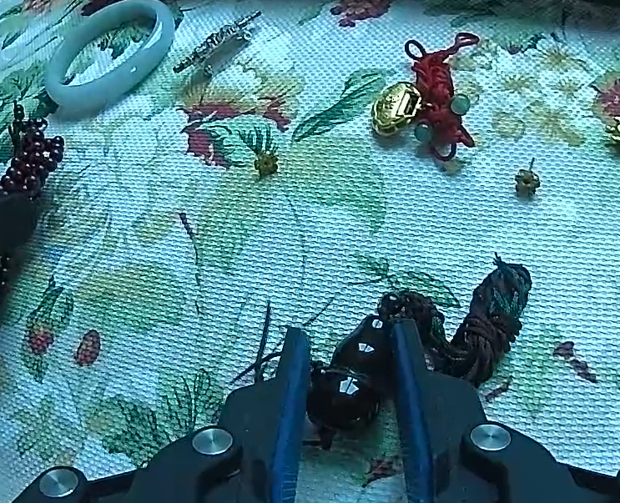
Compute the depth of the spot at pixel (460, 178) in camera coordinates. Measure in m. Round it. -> Maybe 0.15 m.
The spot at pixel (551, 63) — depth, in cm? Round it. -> Roughly 16 cm.
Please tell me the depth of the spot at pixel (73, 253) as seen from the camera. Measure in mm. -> Depth: 171 mm.
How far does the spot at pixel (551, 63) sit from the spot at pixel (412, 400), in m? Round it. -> It comes to 0.14 m.
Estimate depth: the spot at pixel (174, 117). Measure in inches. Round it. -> About 7 in.
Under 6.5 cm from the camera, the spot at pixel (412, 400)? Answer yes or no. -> no
